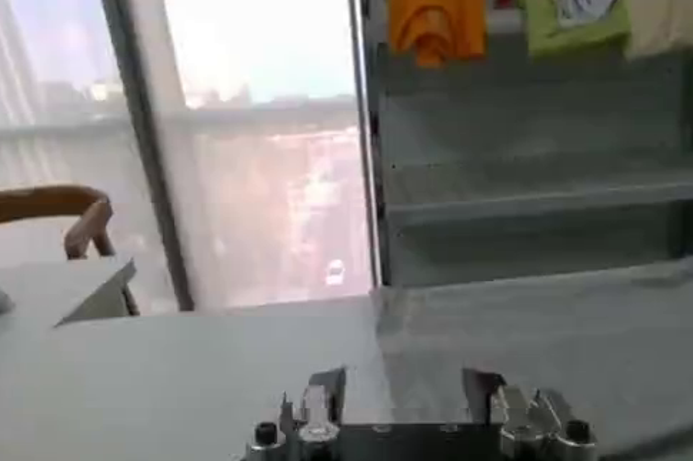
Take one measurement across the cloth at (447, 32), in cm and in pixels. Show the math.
True span ≈ 17.9 cm
Endpoints: (389, 32), (485, 32)
Span in the image = 485 - 389 = 96 px
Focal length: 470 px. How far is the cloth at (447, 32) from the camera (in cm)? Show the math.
Depth = focal length * true span / span in the image = 470 * 17.9 / 96 = 87.6 cm
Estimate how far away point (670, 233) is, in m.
1.419
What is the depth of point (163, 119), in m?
1.485
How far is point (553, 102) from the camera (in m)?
1.297
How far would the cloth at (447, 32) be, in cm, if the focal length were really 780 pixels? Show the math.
Depth = focal length * true span / span in the image = 780 * 17.9 / 96 = 145.4 cm
